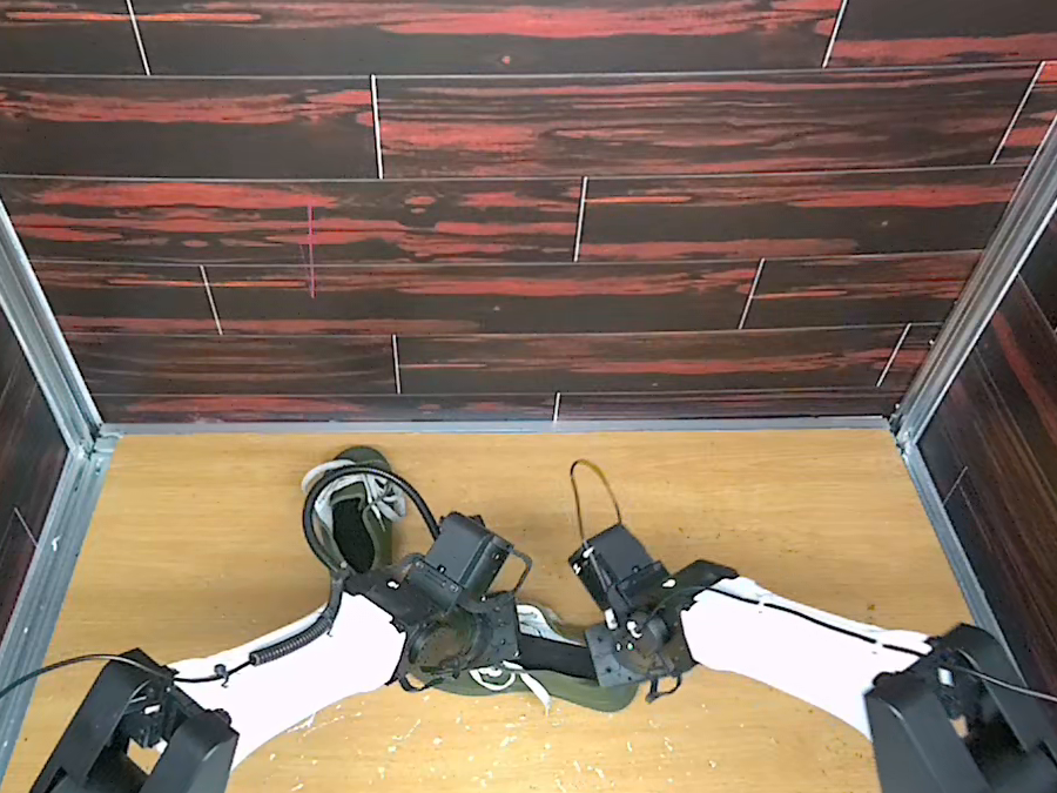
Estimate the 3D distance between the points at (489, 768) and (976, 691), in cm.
50.2
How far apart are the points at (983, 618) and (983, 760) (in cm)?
67.5
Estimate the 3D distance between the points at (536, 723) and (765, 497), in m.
0.460
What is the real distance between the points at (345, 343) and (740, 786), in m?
0.716
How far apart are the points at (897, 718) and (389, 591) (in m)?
0.356
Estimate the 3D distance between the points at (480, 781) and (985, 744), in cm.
50.4
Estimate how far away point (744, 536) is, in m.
1.101
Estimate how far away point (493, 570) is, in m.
0.733
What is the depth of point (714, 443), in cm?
120.2
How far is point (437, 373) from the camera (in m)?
1.176
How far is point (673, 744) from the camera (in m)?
0.928
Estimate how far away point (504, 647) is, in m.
0.805
